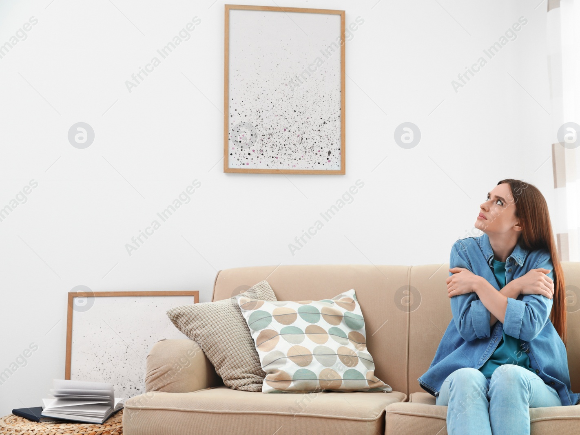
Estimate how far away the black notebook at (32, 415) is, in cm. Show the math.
Edge pixels: (12, 410), (58, 418)
Actual span: about 17.0 cm
Apparent span = sqrt((58 - 12)^2 + (418 - 410)^2) = 47 px
Focal length: about 500 px
Distance from the camera = focal length * actual span / apparent span = 500 * 17.0 / 47 = 180.9 cm
